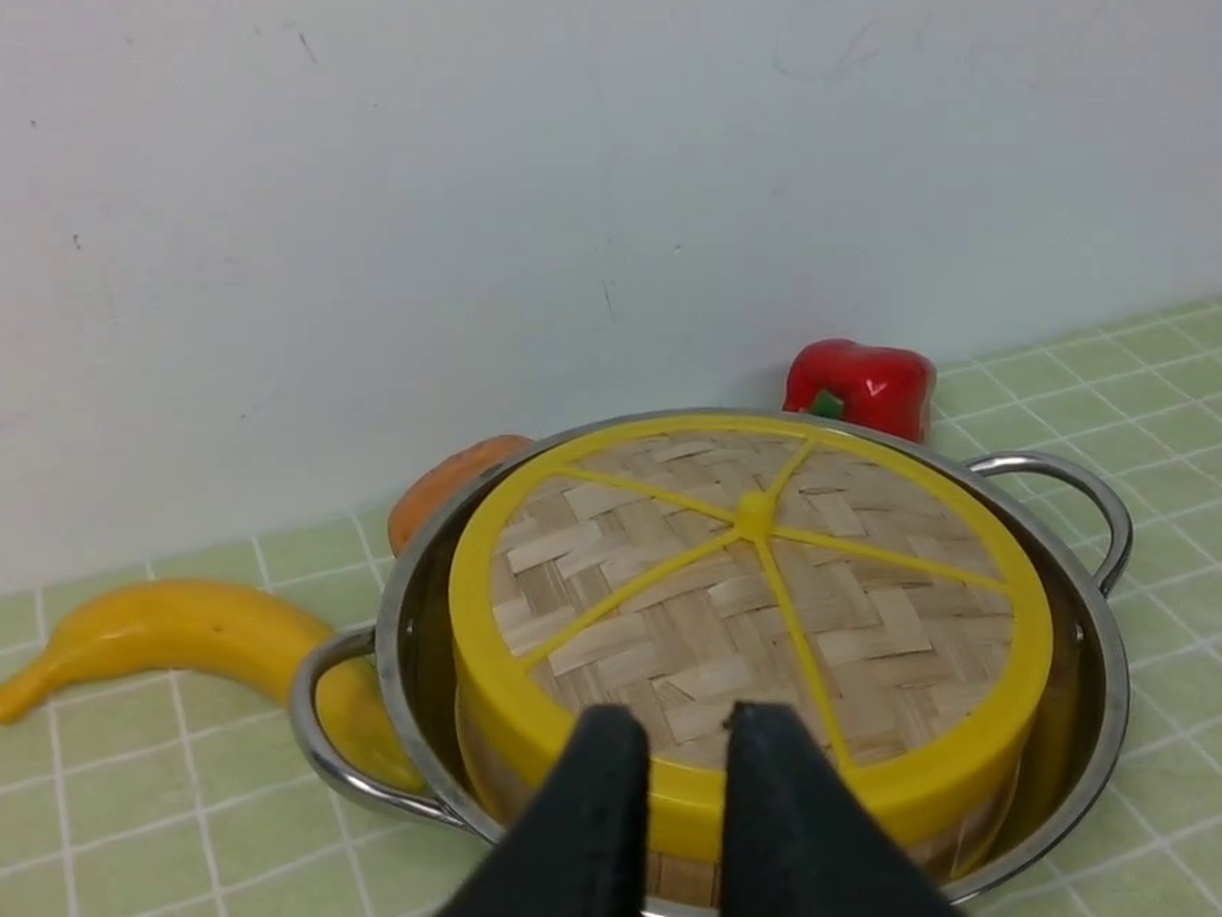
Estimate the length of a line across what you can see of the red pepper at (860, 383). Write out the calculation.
Physical size ≈ 7.1 cm
Edge pixels: (790, 367), (928, 400)
Apparent size = √((928 − 790)² + (400 − 367)²) = 142 px
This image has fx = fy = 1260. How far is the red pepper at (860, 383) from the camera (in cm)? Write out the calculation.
Distance from the camera = focal length × physical size / apparent size = 1260 × 7.1 / 142 = 63.0 cm
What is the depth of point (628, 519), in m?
0.46
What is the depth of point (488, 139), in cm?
53.9
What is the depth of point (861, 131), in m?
0.62
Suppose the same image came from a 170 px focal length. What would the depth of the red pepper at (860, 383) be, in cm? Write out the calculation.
Distance from the camera = focal length × physical size / apparent size = 170 × 7.1 / 142 = 8.5 cm
